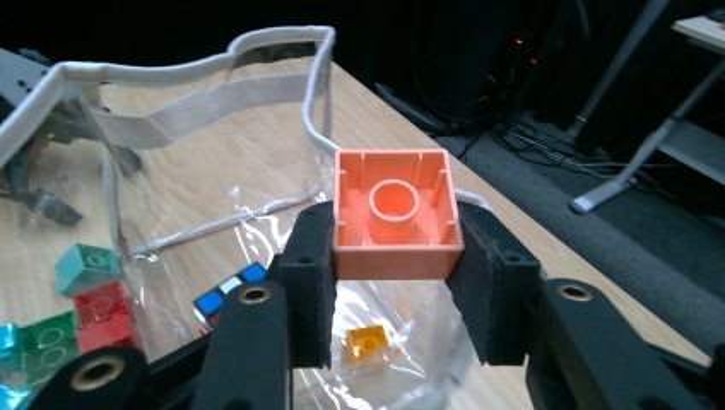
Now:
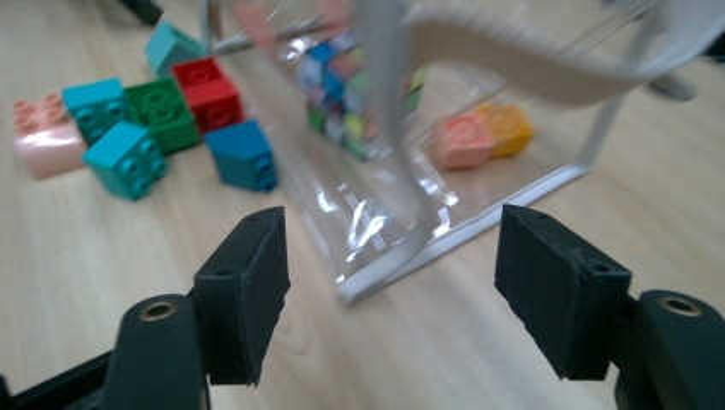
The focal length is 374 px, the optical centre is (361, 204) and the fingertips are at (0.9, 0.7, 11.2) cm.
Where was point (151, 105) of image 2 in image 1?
[46, 344]
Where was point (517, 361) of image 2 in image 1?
out of view
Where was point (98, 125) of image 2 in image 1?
out of view
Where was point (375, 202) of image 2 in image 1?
out of view
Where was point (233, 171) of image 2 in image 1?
out of view
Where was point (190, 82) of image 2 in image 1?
[89, 317]
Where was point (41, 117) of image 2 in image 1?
out of view
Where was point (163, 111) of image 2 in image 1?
[55, 352]
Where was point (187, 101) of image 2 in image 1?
[81, 342]
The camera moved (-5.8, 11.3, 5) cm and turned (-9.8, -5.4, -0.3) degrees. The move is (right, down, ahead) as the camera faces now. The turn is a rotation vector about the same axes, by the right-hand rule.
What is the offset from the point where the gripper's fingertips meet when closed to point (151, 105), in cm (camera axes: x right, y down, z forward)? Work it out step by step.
Match in image 1: (46, 344)
Lens distortion: small
With the camera's turn undone = (46, 344) rotated by (9.8, 5.4, 0.3) degrees = (113, 267)
Parallax in y = 267 - 105 = 162 px
Pixels from centre = 267 - 204 = 63 px
Depth = (focal length * move down - pixels from centre * move ahead) / parallax = (374 * 11.3 - 63 * 5) / 162 = (4226.2 - 315) / 162 = 3911.2 / 162 = 24.1 cm
Right of the camera ≈ -13.7 cm
Down from the camera ≈ -6.5 cm
From the fingertips = (right, down, depth) - fingertips = (-13.7, -6.5, 24.1) - (0.9, 0.7, 11.2) = (-14.6, -7.2, 12.9) cm
Between the fingers? no
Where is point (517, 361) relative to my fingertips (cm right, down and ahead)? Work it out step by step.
Match in image 1: out of view, so can't triangulate
Estimated depth ≈ 18.6 cm
Right of the camera = (x - centre x) * depth / focal length = (517 - 361) * 18.6 / 374 = 7.8 cm
Down from the camera = (y - centre y) * depth / focal length = (361 - 204) * 18.6 / 374 = 7.8 cm
From the fingertips = (right, down, depth) - fingertips = (7.8, 7.8, 18.6) - (0.9, 0.7, 11.2) = (6.9, 7.1, 7.4) cm
Between the fingers? no
